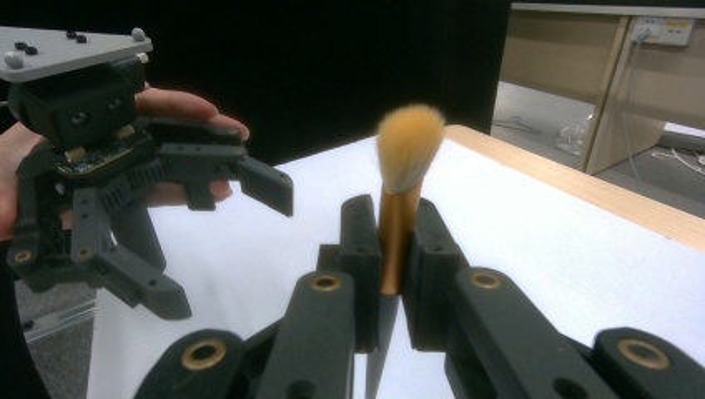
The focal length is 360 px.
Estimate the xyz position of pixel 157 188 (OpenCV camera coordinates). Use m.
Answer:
(-0.128, -0.008, 0.236)

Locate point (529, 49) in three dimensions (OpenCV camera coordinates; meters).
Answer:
(0.858, -0.734, 1.730)

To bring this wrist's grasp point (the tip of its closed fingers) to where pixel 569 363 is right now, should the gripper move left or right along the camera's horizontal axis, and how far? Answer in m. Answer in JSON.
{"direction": "right", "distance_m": 0.021}

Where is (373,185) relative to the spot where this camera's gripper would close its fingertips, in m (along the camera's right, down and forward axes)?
(0.019, -0.029, 0.365)

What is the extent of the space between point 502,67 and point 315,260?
75.22 inches

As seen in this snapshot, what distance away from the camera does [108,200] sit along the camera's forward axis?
0.186m

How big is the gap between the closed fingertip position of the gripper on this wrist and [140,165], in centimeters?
16.1

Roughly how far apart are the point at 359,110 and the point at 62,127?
984 mm

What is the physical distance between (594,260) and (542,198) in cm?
10.6

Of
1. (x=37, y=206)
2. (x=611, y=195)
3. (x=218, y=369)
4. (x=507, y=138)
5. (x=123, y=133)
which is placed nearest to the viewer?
(x=218, y=369)

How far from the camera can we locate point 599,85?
151.4 cm

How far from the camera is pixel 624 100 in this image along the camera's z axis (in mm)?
1473

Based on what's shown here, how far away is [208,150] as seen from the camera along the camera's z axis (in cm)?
21.4

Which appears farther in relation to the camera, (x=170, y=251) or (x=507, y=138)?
(x=507, y=138)

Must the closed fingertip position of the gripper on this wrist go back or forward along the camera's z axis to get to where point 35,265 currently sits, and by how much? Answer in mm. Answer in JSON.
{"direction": "forward", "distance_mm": 40}

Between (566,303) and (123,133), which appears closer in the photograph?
(123,133)

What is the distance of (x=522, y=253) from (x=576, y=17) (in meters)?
1.598

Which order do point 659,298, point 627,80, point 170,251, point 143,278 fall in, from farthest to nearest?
point 627,80 → point 170,251 → point 659,298 → point 143,278

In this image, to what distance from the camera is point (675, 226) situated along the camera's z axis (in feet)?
1.277

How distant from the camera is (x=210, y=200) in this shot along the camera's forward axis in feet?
0.782

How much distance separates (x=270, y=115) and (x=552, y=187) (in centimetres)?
71.8

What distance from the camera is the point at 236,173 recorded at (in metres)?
0.219

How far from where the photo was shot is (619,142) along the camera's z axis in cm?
163.2

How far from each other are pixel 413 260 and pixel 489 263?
28.5cm

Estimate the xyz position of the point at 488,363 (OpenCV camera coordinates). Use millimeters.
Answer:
(21, 25, 56)

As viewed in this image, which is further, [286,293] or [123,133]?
[286,293]

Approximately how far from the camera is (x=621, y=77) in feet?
4.692
